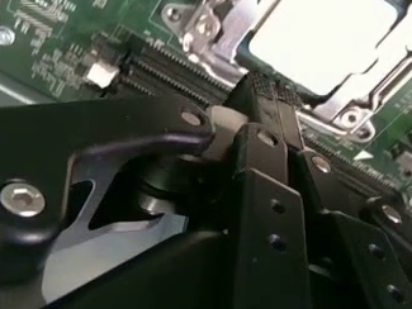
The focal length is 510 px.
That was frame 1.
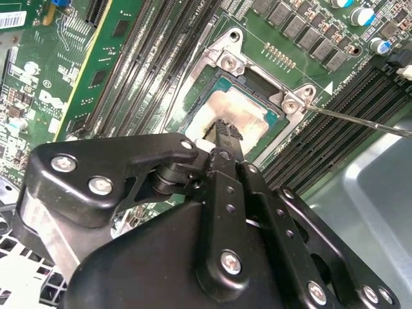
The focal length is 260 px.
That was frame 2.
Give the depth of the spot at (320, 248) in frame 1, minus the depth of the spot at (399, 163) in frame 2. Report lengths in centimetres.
-5.6 cm
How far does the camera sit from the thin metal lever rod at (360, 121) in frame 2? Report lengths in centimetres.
about 11.7 cm
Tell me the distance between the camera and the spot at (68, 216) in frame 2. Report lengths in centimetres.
about 6.6 cm
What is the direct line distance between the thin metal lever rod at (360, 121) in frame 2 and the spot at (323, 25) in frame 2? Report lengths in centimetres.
about 5.7 cm
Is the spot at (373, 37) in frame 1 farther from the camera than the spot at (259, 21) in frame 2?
yes
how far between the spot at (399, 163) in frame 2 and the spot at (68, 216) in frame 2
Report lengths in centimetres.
about 18.0 cm
